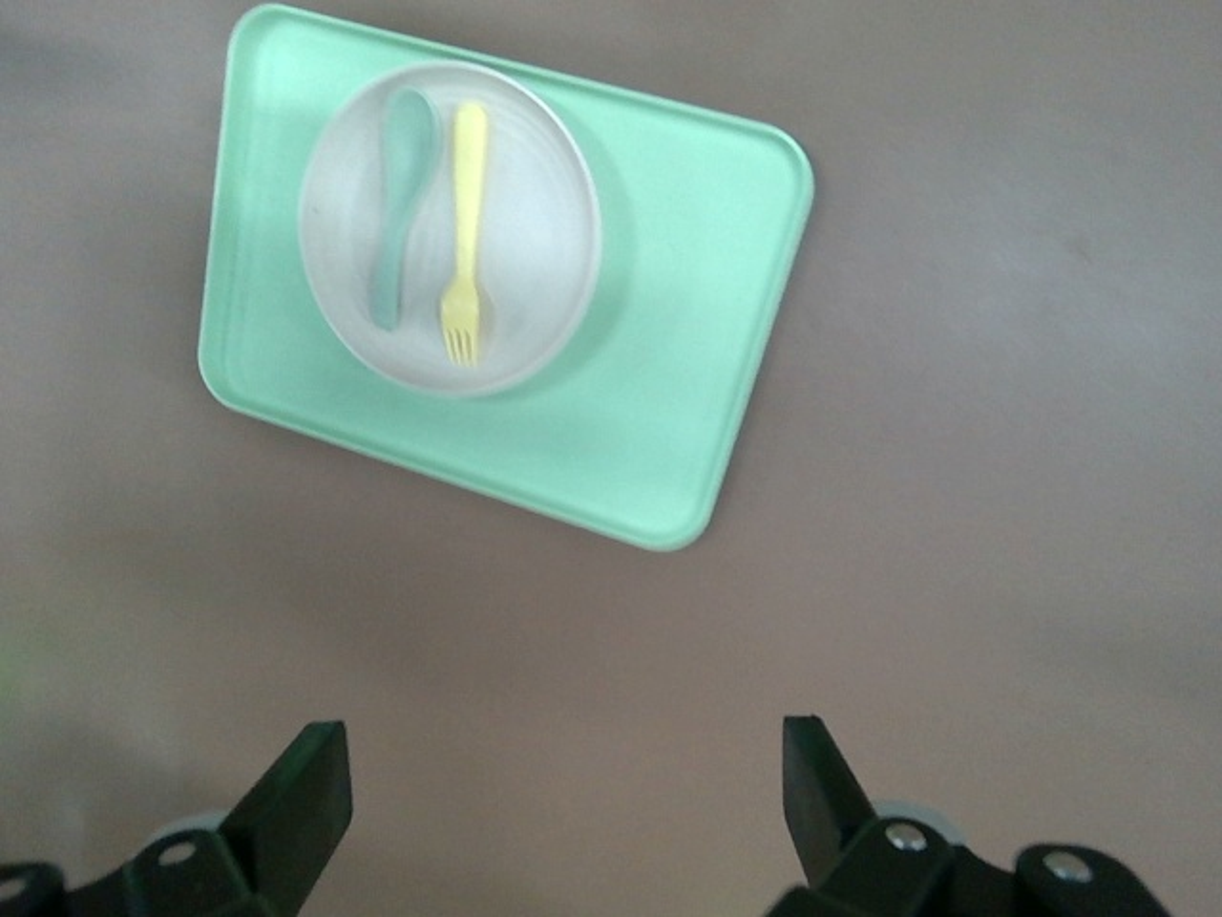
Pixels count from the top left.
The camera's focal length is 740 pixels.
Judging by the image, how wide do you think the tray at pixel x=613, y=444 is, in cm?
I'd estimate 37.5cm.
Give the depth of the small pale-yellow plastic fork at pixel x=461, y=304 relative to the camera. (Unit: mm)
That's 471mm.
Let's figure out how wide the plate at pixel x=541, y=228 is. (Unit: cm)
Best guess: 19.6cm.
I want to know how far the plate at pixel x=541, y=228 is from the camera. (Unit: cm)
The plate at pixel x=541, y=228 sits about 45.7cm away.
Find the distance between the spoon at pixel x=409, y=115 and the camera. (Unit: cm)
The spoon at pixel x=409, y=115 sits about 44.2cm away.
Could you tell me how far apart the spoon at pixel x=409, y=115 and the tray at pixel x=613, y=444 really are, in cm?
About 23.6cm, straight-line.
